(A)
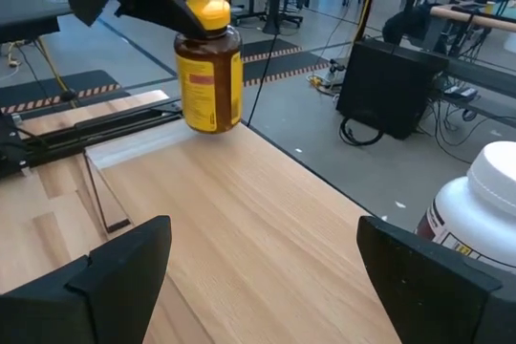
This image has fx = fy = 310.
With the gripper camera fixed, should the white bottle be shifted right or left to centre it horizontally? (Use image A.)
left
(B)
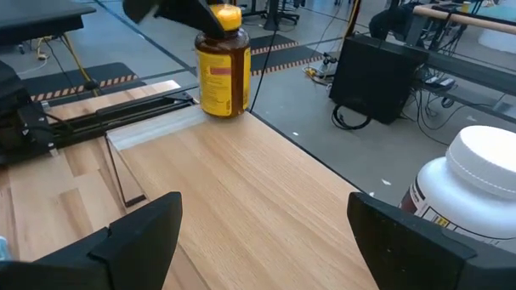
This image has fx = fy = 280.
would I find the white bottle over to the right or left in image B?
right
